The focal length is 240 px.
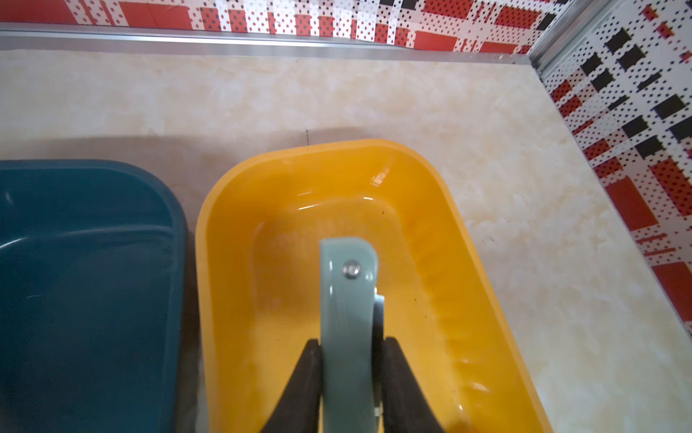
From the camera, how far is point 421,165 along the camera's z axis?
0.183 meters

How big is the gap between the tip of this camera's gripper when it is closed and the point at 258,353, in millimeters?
106

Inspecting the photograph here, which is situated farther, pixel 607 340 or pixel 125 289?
pixel 607 340

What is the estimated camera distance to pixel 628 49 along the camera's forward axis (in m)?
0.328

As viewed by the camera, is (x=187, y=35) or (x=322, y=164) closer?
(x=322, y=164)

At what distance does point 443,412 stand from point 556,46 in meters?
0.520

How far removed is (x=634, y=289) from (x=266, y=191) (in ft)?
1.280

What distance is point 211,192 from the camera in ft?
0.461

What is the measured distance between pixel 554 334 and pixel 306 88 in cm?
33.8

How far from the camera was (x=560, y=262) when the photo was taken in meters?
0.256

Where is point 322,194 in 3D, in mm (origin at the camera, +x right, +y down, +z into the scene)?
(-24, -16, 211)

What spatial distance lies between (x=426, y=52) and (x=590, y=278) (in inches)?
13.50

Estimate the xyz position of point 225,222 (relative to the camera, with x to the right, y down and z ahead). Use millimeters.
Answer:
(-79, 5, 156)

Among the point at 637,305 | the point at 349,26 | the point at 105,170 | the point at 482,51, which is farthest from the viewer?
the point at 482,51

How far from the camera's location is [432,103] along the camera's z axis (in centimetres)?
30.3

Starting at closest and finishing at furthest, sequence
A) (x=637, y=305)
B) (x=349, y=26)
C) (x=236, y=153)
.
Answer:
(x=236, y=153) → (x=637, y=305) → (x=349, y=26)

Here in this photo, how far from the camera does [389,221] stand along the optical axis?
0.227 m

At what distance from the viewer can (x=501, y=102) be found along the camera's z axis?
1.079ft

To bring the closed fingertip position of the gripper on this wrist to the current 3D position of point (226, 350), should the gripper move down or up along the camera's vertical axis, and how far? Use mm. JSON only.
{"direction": "down", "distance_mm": 18}

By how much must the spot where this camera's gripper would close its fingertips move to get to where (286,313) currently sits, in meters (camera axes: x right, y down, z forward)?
(-0.047, 0.020, 0.087)

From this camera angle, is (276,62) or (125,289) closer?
(125,289)

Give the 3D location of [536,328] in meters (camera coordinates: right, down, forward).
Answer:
(0.172, 0.099, 0.223)

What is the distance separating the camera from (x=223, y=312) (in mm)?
137

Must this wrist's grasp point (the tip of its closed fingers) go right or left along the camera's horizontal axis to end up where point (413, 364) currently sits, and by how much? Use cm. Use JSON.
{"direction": "right", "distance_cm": 4.9}

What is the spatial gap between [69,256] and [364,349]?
0.714 ft

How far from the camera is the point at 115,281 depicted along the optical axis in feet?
0.554

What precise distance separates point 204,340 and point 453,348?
172 mm
